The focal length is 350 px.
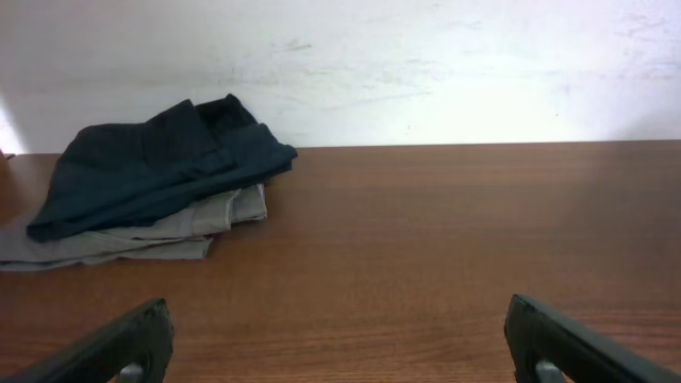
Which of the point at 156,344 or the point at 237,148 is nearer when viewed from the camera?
the point at 156,344

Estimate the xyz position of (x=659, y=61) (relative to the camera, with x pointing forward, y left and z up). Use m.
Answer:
(0.567, -0.528, 0.218)

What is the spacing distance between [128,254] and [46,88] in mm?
405

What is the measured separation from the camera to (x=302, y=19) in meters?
0.53

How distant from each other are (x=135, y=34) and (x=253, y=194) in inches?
13.63

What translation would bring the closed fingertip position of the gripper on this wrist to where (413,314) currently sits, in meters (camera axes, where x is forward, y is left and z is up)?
(0.207, -0.065, -0.073)

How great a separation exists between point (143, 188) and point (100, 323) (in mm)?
153

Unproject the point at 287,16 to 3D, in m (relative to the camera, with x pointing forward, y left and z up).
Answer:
(0.525, 0.080, 0.269)

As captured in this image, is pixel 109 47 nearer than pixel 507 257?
No

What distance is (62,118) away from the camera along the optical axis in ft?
1.95

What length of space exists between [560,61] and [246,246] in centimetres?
57.1

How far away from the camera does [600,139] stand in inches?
24.86

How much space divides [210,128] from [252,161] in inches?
5.52

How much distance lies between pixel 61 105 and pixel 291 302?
0.56m

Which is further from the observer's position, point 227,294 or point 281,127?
point 281,127

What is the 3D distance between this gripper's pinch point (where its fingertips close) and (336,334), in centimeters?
20.9

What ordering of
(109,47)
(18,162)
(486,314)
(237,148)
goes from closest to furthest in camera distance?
(486,314)
(237,148)
(109,47)
(18,162)

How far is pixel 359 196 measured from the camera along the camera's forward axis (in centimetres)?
47.6

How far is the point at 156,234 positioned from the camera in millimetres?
364

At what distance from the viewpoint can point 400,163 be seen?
563 millimetres

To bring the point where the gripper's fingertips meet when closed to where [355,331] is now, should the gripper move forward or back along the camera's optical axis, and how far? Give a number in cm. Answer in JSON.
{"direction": "forward", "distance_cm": 19.4}

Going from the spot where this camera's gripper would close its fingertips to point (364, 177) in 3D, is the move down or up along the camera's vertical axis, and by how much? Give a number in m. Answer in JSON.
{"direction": "up", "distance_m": 0.057}

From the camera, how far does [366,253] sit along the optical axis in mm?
374

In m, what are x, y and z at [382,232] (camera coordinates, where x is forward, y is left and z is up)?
(0.406, -0.050, -0.047)

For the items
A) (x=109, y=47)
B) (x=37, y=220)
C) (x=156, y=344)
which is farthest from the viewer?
(x=109, y=47)

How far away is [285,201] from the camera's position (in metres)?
0.47

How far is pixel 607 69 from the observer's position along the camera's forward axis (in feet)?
1.88
